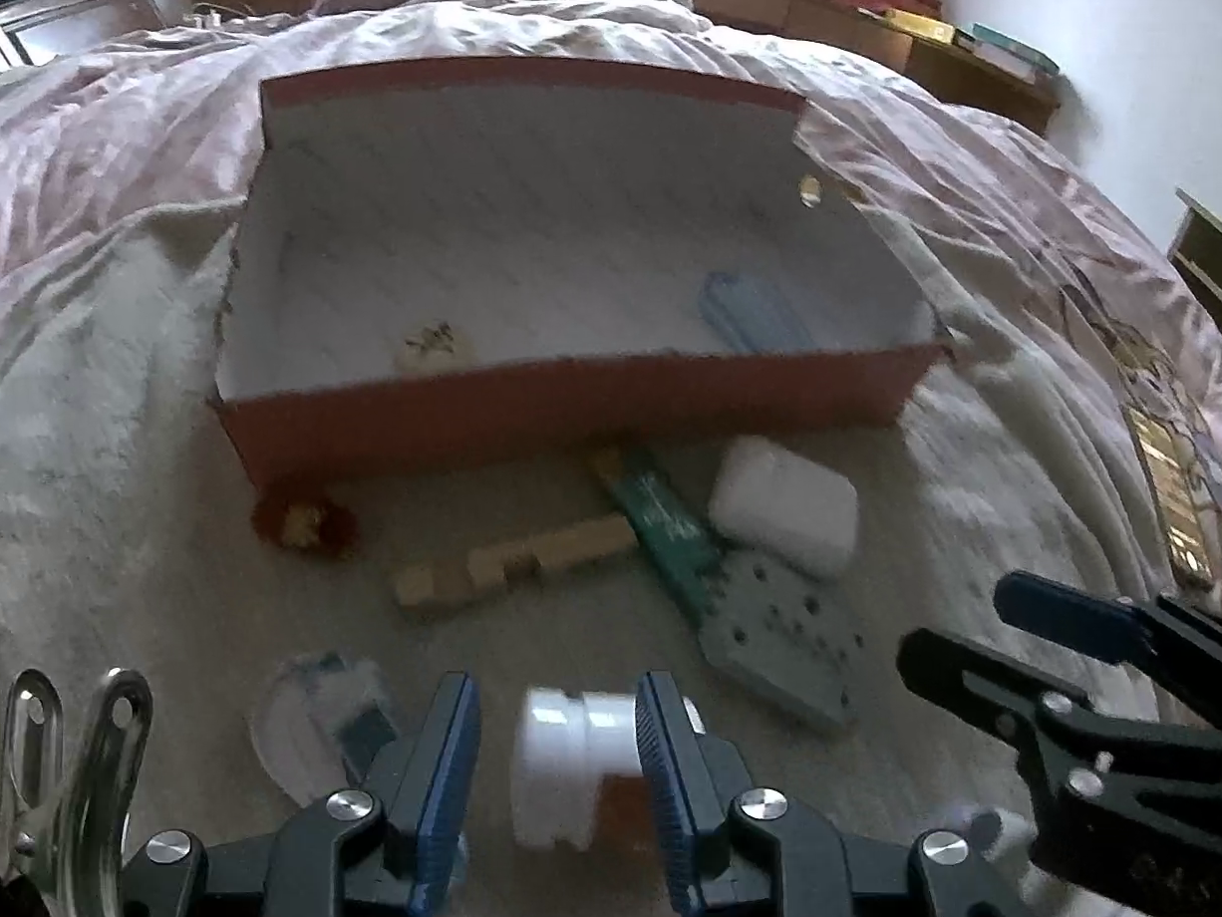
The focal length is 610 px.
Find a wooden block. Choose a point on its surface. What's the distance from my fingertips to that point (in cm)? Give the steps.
Where the fingertips would meet: pixel (561, 691), depth ~ 13.1 cm
Wooden block: pixel (512, 559), depth ~ 18.5 cm
Forward = object depth - fingertip depth = 18.5 - 13.1 = 5.4 cm
Right of the fingertips ~ -1.5 cm
Down from the fingertips ~ -2.6 cm
Distance = sqrt(forward**2 + right**2 + down**2) = sqrt(5.4**2 + (-1.5)**2 + (-2.6)**2) = 6.2 cm
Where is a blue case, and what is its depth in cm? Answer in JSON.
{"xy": [752, 310], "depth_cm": 25.5}
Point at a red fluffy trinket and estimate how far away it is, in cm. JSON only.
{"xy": [303, 519], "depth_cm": 17.9}
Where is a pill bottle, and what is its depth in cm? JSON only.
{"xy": [557, 770], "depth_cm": 12.9}
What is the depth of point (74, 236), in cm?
30.5
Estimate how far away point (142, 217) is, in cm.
26.0
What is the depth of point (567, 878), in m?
0.150
